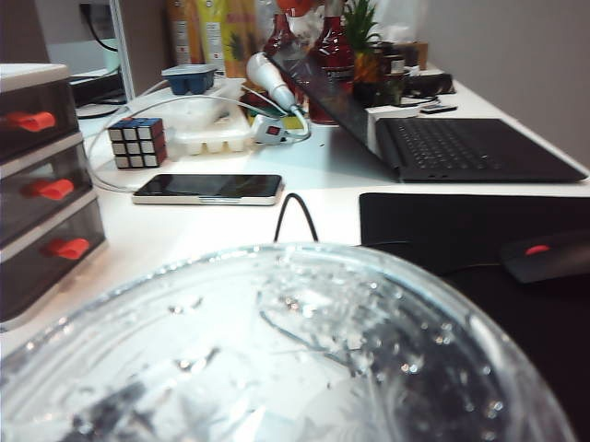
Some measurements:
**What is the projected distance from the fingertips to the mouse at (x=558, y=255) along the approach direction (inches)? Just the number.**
7.7

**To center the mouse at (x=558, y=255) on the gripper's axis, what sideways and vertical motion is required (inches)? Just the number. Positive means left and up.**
-7.7, -3.6

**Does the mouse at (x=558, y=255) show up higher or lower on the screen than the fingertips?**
higher

